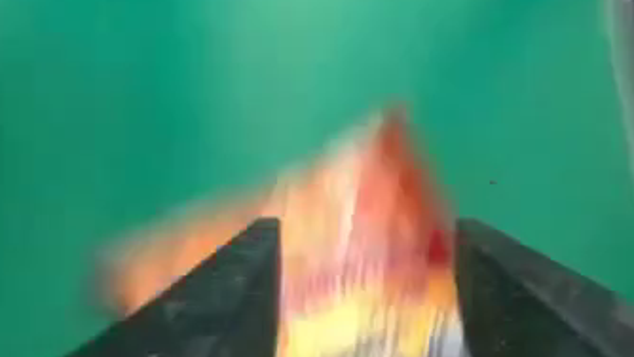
Input: What is the distance between the camera and the packet at pixel (x=355, y=283) in centimeters? Tell me briefly.
Output: The depth is 23.1 cm.
Input: Along the hand's up/down axis, how far is the packet at pixel (x=355, y=283) from the gripper's pointing line in centimeters? Tell me briefly.
Output: 7.6 cm down.
